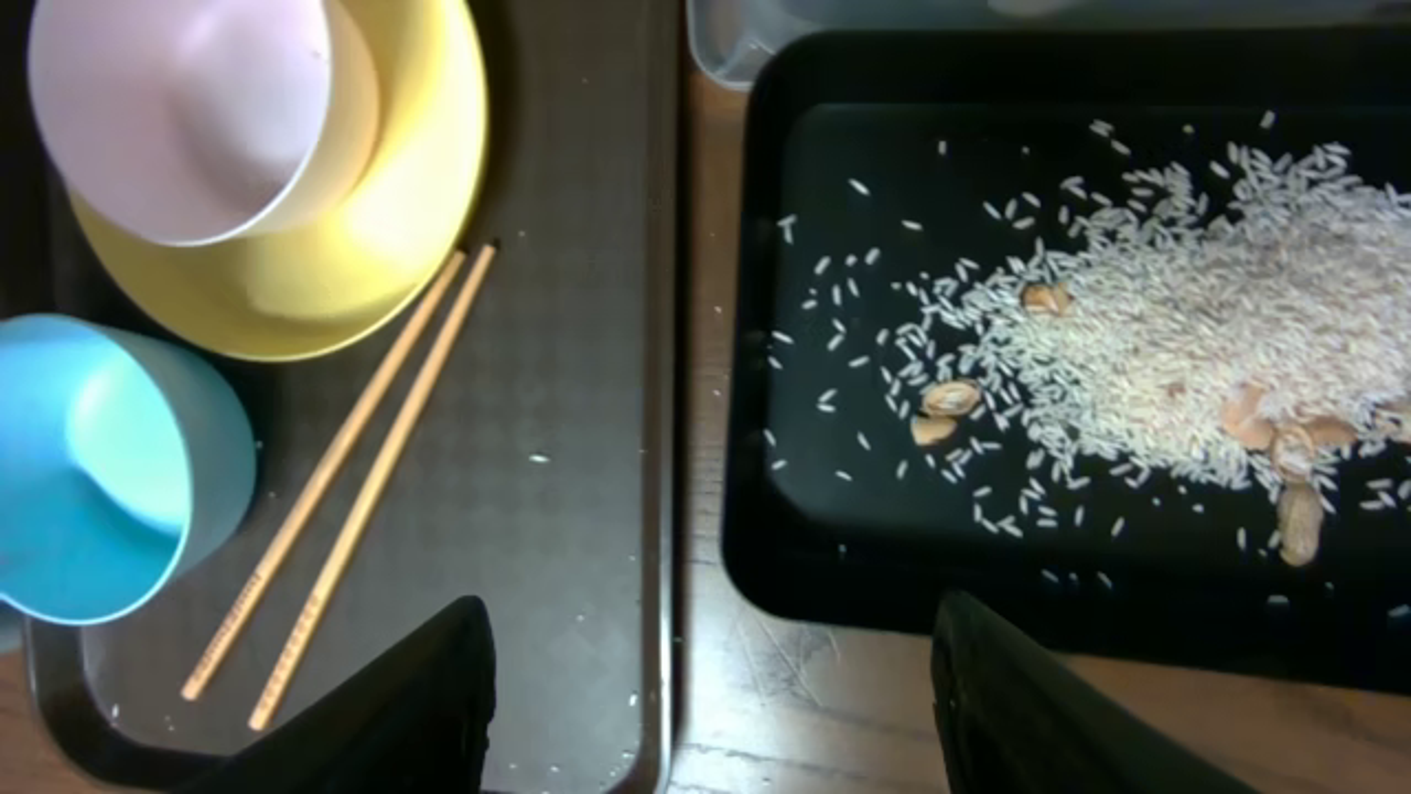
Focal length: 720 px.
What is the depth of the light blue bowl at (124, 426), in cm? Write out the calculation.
Real span ≈ 11.1 cm
Edges: (127, 334), (127, 612)
Span in the image = 612 - 334 = 278 px
Distance from the camera = focal length · real span / span in the image = 720 · 11.1 / 278 = 28.7 cm
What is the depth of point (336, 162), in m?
0.255
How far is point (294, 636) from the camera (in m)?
0.311
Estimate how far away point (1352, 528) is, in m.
0.239
